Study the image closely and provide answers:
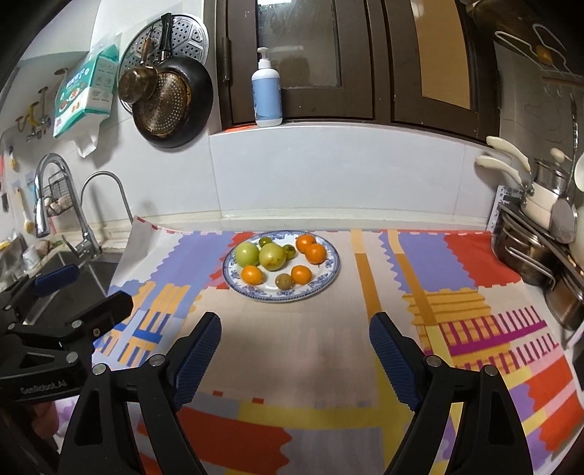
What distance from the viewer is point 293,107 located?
1.441ft

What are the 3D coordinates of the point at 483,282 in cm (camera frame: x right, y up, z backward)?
(38.4, -6.3, -33.7)

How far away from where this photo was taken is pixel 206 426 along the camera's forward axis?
0.586 feet

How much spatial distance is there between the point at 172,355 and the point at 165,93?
50.4cm

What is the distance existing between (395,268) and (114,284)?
24.62 inches

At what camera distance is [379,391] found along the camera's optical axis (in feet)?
0.690

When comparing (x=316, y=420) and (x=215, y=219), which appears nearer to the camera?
(x=316, y=420)

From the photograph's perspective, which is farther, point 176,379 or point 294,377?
point 294,377

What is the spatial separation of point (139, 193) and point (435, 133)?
80.2cm

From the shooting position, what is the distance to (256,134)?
42.0 cm

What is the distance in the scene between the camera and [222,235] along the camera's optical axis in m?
0.529

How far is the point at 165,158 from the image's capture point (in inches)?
17.91

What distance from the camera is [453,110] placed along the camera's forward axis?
37.6cm

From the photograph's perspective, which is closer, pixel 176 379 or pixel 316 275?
pixel 176 379

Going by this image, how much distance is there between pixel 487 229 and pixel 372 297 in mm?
423

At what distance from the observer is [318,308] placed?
1.092 ft

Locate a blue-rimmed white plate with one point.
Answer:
(281,297)

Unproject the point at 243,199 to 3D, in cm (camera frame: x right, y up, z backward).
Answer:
(-12.0, 12.1, -50.6)
